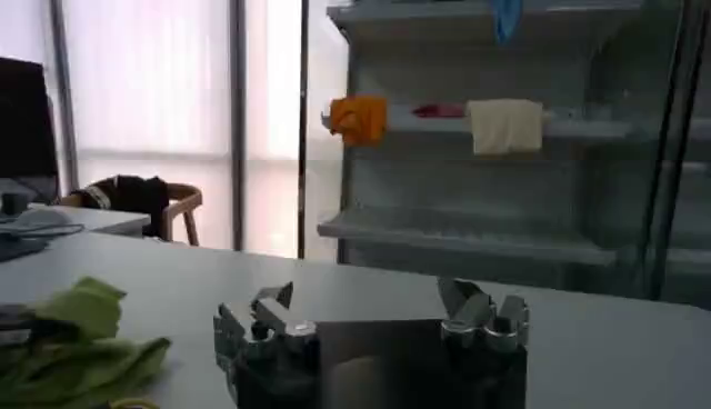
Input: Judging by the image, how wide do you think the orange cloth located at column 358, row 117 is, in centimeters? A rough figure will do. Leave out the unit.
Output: 19
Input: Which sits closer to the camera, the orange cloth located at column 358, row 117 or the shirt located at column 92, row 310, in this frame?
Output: shirt
